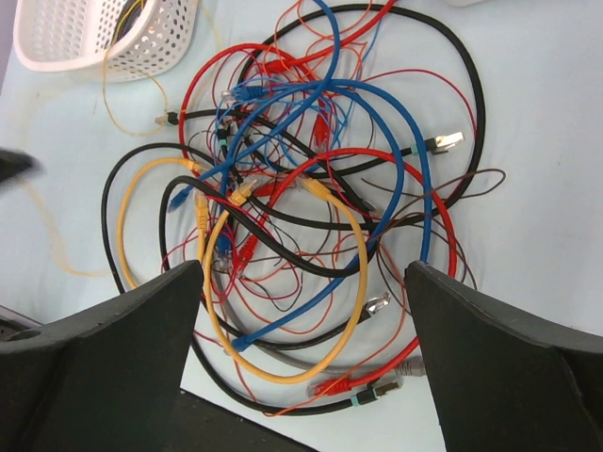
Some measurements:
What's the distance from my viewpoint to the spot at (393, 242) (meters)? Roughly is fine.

Approximately 0.33 meters

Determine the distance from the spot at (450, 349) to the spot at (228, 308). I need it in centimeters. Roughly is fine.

Approximately 31 centimeters

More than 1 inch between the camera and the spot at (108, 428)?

Yes

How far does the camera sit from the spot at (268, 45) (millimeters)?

Approximately 390 millimeters

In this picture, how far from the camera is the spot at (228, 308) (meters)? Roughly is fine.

Approximately 0.39 meters

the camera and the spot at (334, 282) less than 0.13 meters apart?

No

